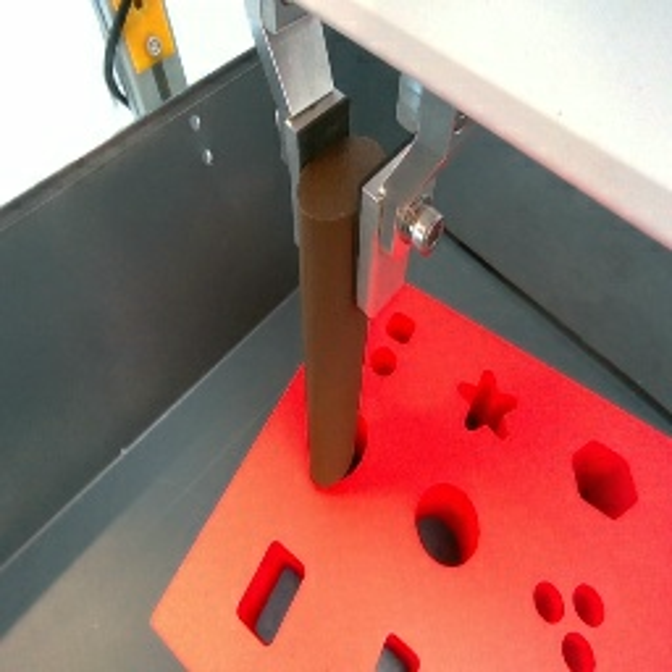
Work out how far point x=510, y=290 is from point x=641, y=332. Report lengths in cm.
9.8
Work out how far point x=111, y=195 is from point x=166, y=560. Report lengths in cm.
18.4
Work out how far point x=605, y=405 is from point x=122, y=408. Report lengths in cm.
33.1
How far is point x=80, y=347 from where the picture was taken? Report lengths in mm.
270
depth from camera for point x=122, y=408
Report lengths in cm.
30.2
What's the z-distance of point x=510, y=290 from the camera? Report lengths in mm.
363
